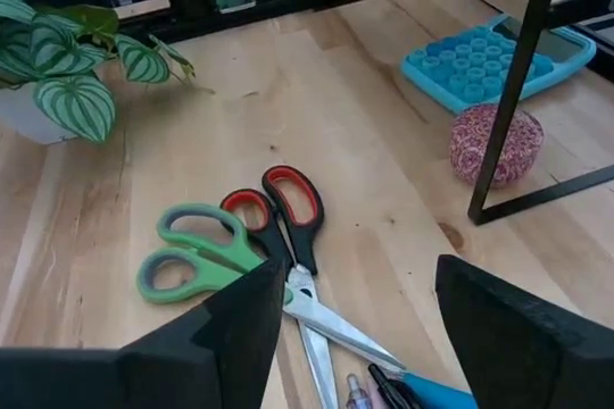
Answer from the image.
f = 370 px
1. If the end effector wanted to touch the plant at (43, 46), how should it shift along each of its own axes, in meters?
0.239 m to the left; 0.075 m up; 0.227 m forward
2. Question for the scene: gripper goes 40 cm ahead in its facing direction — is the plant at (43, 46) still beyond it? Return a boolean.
false
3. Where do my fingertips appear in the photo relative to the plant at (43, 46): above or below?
below
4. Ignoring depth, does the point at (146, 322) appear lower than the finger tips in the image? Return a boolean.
true
